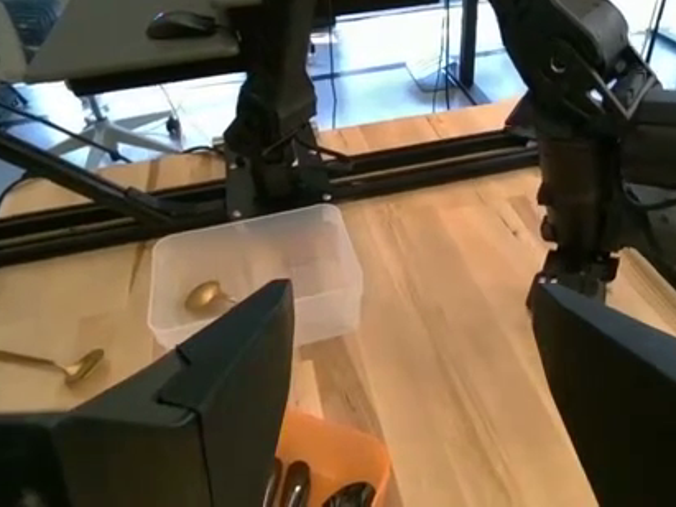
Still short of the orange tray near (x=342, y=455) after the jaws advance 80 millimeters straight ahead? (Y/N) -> Y
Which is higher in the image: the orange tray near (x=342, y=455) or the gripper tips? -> the gripper tips
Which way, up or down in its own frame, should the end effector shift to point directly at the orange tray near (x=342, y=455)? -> down
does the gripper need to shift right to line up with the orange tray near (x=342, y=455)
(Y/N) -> N
